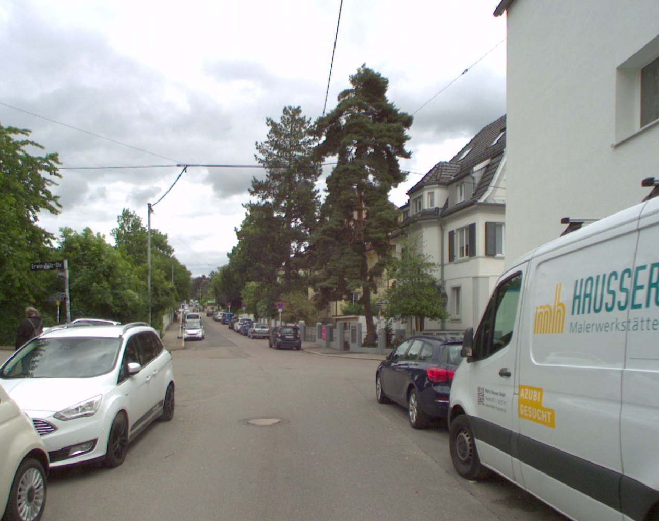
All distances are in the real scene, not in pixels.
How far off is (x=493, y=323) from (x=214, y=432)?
445cm

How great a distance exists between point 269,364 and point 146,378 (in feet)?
41.9

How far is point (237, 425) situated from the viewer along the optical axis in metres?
7.72

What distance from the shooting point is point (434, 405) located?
7.42 metres

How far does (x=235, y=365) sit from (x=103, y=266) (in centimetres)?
1214

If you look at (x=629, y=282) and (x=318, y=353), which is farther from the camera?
(x=318, y=353)

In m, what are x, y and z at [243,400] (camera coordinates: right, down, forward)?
(-1.87, 2.94, 10.41)

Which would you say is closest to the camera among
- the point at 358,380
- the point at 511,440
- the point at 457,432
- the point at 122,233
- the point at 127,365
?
the point at 511,440

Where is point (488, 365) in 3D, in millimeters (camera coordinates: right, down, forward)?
(1455, 977, 4801)

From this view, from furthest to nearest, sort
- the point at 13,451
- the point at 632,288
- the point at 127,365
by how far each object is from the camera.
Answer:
the point at 127,365
the point at 13,451
the point at 632,288

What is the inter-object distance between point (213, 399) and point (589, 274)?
28.8ft

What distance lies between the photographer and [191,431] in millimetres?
7304

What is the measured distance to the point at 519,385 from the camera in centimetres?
413

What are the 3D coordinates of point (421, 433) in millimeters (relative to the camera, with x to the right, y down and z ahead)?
(1359, 2578, 7528)

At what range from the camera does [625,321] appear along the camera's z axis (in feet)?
9.80

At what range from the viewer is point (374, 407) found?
9897 mm

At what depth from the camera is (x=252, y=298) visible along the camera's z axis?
213 ft

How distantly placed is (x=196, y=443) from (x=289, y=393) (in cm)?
509

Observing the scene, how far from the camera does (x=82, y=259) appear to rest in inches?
1066

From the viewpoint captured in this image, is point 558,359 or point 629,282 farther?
point 558,359

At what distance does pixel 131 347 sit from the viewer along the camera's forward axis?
26.3 ft

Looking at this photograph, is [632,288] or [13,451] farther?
[13,451]

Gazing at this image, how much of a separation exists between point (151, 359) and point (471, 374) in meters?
4.73
